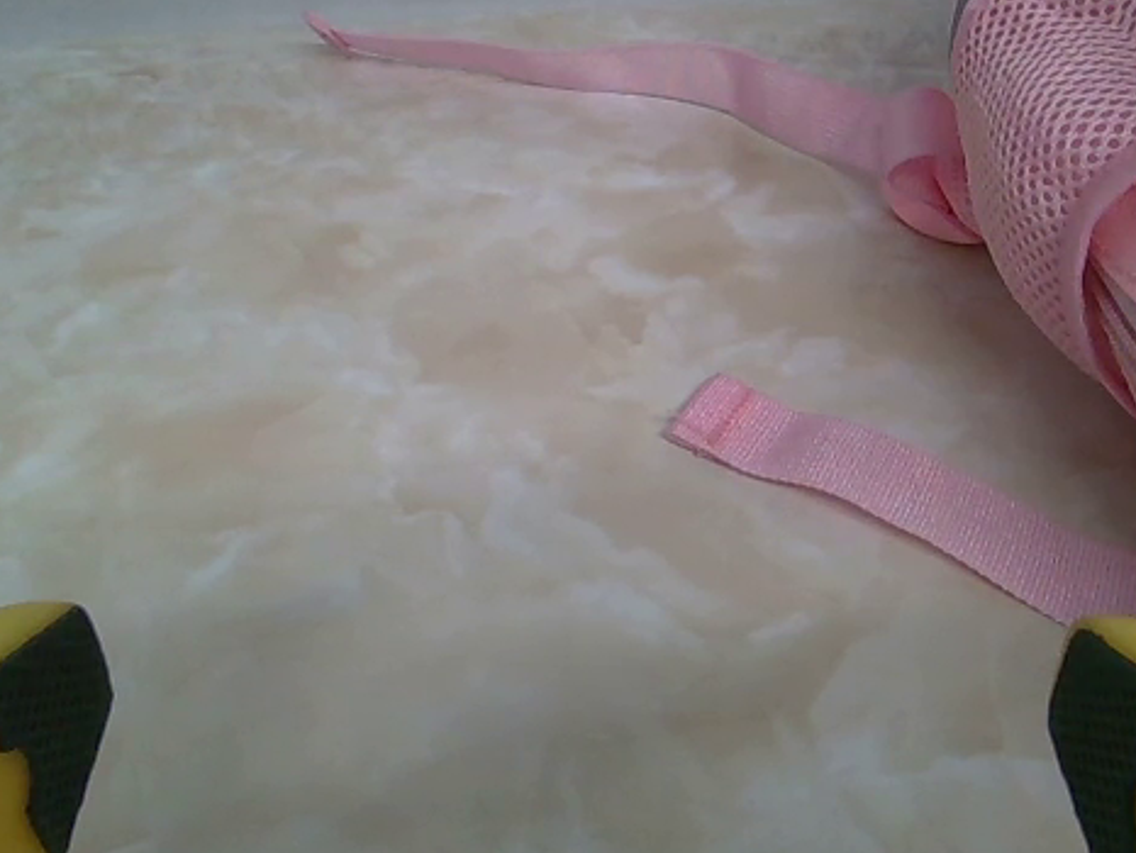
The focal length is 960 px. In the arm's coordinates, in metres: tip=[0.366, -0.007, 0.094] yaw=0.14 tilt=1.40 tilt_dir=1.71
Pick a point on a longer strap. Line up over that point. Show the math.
Longer strap: pixel (605, 71)
Where the gripper would land: below the picture
Error right in the picture ≈ 0.015 m
Error up in the picture ≈ 0.311 m
Picture right, in the arm's axes = (cos(yaw), sin(yaw)) = (cos(0.14), sin(0.14)) = (0.990, 0.140)
Picture up, in the arm's axes = (-sin(yaw), cos(yaw)) = (-0.140, 0.990)
Move = error right · picture right + error up · picture up = 0.015 · (0.990, 0.140) + 0.311 · (-0.140, 0.990) = (-0.029, 0.310) m
New position = tip + move = (0.366, -0.007) + (-0.029, 0.310) = (0.337, 0.303) m
Distance to move = √((-0.029)² + 0.310²) = 0.311 m
Lined up before moving (within 0.02 m)? 0.311 ≥ 0.02, so no
